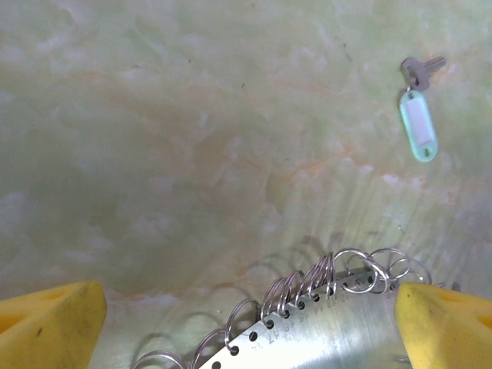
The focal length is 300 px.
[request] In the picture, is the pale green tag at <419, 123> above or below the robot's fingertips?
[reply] The pale green tag at <419, 123> appears above the robot's fingertips in the picture.
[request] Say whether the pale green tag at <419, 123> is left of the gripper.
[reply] no
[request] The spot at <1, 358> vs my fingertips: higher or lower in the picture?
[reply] In the picture, the spot at <1, 358> appears lower than the fingertips.
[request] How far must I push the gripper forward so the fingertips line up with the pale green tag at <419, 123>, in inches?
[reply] 5.0 inches more.
